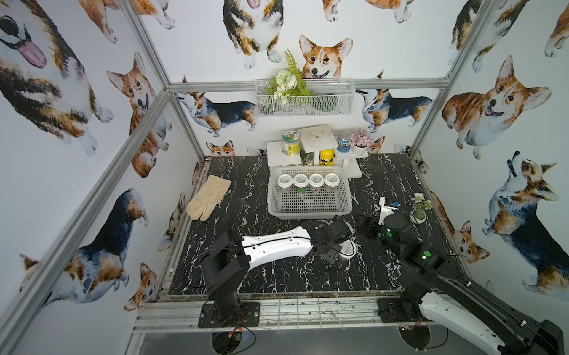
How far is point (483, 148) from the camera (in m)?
0.825
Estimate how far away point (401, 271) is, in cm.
84.2
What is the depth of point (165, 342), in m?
0.715
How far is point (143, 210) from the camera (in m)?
0.785
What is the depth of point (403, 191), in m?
1.088
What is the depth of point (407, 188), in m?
1.096
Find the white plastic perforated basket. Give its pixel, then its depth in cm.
(295, 192), 106.6 cm
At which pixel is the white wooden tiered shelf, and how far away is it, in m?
(320, 141), 0.982 m
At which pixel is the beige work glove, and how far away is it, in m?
(207, 197), 1.062 m
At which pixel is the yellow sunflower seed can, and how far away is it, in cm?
(291, 138), 96.7 cm
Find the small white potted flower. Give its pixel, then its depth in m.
(418, 214), 0.937 m
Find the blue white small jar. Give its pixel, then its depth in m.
(344, 146), 1.000 m
